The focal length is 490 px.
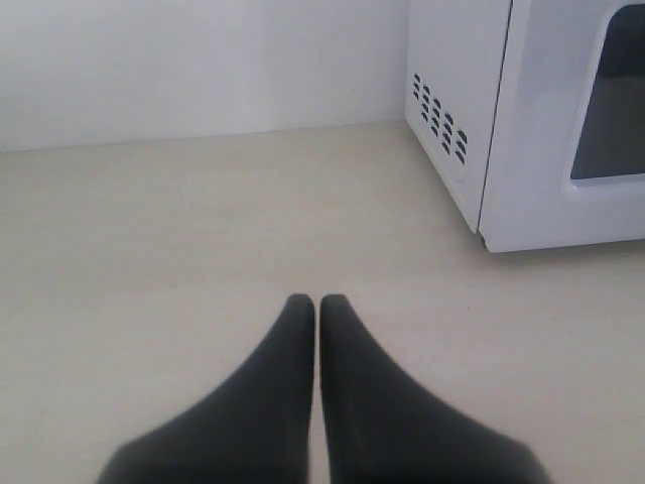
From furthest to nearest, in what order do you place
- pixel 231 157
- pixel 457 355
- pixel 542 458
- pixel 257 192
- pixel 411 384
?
pixel 231 157 → pixel 257 192 → pixel 457 355 → pixel 542 458 → pixel 411 384

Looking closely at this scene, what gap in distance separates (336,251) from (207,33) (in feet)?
1.055

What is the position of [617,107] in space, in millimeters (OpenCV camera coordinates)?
(200, -76, 339)

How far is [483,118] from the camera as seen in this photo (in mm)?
375

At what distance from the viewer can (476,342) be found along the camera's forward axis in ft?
1.134

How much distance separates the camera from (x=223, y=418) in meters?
0.064

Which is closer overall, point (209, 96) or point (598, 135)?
point (598, 135)

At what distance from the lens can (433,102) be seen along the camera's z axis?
20.00 inches

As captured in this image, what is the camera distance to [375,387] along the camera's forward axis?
0.243ft

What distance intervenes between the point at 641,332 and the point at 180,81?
1.771 ft

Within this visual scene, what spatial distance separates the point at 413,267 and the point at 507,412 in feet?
0.467

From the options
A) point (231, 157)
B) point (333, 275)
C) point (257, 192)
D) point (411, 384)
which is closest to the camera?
point (411, 384)

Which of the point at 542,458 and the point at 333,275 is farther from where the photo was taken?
the point at 333,275

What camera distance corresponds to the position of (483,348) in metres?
0.341

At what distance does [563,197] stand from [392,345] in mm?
171

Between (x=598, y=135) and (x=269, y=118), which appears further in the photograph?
(x=269, y=118)

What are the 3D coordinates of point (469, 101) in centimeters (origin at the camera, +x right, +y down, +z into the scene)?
(12.0, -9.5, 40.2)

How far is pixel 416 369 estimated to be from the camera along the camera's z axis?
330 mm

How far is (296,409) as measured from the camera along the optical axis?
2.70 inches

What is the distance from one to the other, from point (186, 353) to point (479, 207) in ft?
0.826

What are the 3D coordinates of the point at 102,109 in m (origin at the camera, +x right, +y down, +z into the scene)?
(-0.277, -0.140, 0.634)

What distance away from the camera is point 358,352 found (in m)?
0.086

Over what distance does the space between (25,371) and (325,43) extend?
0.456 meters
